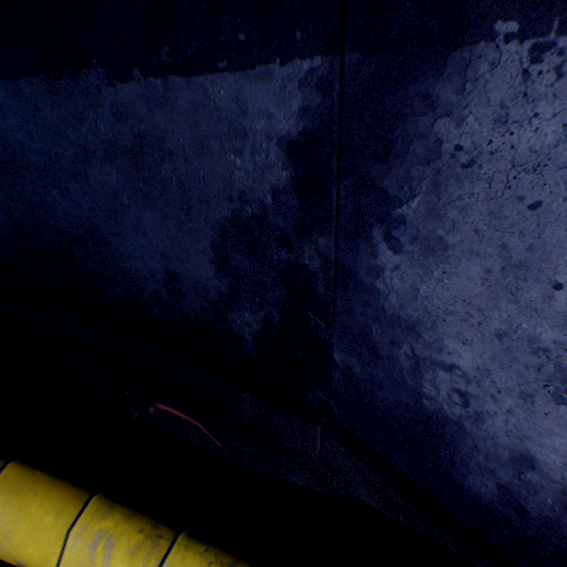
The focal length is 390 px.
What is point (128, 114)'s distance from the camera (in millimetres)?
2037

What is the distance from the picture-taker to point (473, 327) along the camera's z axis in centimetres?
123

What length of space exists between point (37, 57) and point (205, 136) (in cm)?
127

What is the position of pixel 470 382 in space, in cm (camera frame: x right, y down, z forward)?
(60, 32, 129)

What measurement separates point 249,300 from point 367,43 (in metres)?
1.20

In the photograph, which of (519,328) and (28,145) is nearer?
(519,328)

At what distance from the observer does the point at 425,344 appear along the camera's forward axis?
1392mm

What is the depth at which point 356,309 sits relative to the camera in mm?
1615

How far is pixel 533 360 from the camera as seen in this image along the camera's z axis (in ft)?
3.66

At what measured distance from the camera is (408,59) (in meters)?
1.15

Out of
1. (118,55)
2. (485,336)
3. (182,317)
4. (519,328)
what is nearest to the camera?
(519,328)

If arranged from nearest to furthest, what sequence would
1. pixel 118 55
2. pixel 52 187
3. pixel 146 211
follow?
pixel 118 55
pixel 146 211
pixel 52 187

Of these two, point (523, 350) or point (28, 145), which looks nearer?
point (523, 350)

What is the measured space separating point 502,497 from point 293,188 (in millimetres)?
1335

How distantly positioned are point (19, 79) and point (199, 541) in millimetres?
2715

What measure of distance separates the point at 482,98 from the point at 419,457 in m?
1.28

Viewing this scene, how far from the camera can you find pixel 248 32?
1.47 metres

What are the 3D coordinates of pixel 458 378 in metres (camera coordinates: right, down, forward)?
(0.58, 0.32, 1.32)

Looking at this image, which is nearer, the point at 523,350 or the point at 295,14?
the point at 523,350

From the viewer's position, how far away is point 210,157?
1816 millimetres

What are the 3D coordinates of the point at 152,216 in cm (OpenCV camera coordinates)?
(-76, -38, 226)

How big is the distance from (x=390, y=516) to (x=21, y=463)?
1.68 meters

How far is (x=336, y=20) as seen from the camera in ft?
4.20
